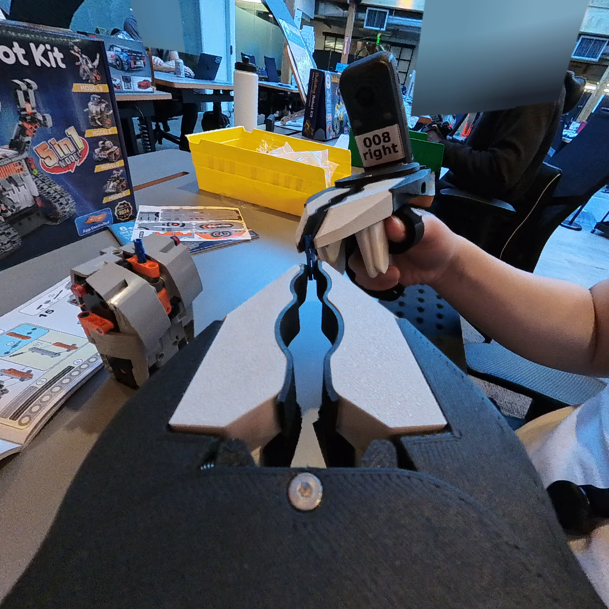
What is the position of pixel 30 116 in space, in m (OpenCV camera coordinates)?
(-0.284, -0.198, 0.302)

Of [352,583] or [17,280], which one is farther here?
[17,280]

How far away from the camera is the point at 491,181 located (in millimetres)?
873

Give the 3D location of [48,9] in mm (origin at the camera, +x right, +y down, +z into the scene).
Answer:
(-1131, -1323, 1260)

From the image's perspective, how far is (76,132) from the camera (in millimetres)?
345

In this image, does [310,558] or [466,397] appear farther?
[466,397]

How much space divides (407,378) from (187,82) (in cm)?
276.9

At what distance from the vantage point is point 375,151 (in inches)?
9.85

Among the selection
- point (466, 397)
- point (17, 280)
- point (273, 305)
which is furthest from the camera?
point (17, 280)

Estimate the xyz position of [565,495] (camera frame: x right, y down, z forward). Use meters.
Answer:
(0.179, 0.129, 0.195)

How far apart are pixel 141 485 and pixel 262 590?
3.0 cm

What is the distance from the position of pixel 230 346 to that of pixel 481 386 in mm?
1300

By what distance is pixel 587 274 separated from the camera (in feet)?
7.229

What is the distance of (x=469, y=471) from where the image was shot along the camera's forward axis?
57mm

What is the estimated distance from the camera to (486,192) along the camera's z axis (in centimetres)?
90.1

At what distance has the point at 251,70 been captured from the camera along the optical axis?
0.817 metres

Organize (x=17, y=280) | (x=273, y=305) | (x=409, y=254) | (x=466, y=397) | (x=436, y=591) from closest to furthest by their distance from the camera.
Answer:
(x=436, y=591) → (x=466, y=397) → (x=273, y=305) → (x=409, y=254) → (x=17, y=280)

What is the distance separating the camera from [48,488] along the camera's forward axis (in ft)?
0.625

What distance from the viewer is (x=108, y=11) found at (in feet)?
11.675

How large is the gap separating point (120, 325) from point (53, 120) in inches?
11.71

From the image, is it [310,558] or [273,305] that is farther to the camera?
[273,305]

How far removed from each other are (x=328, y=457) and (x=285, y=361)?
17.4 cm

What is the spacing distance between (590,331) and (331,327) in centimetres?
38.0
